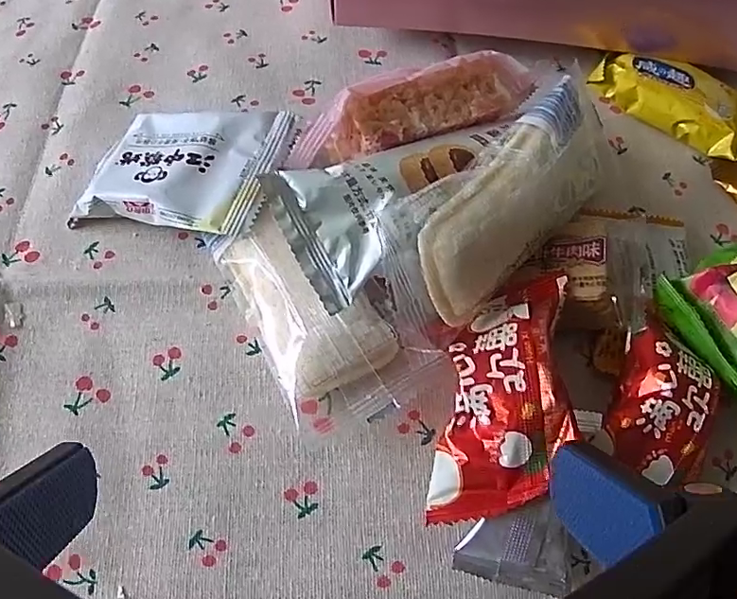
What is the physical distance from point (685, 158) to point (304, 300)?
0.671 ft

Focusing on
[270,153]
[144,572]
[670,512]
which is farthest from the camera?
[270,153]

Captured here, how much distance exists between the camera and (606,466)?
12.2 cm

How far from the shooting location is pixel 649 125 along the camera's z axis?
0.32 meters

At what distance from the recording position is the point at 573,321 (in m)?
0.24

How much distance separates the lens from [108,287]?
0.25 metres

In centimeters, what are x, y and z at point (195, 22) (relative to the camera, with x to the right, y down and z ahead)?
(-8.9, -14.5, 34.2)

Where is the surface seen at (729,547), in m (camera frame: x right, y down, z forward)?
(0.050, 0.034, 0.083)

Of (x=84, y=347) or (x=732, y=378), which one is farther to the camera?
(x=84, y=347)

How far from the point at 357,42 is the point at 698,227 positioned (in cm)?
18.5

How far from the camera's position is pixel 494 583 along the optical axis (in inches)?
7.82

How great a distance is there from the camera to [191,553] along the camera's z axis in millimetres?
201

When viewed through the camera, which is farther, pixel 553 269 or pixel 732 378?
pixel 553 269

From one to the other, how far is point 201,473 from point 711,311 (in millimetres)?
175

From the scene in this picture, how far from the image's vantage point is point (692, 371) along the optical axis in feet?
0.69

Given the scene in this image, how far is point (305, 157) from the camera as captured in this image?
0.787 feet

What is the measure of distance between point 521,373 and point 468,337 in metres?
0.03

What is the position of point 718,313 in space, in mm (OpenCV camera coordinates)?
(117, 5, 215)

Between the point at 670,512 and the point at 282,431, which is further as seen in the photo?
the point at 282,431

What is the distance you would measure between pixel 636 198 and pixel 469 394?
142 millimetres

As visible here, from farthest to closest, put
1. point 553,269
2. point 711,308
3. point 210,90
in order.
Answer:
1. point 210,90
2. point 553,269
3. point 711,308

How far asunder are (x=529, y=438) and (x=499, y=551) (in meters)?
0.03

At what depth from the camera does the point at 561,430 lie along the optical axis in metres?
0.20
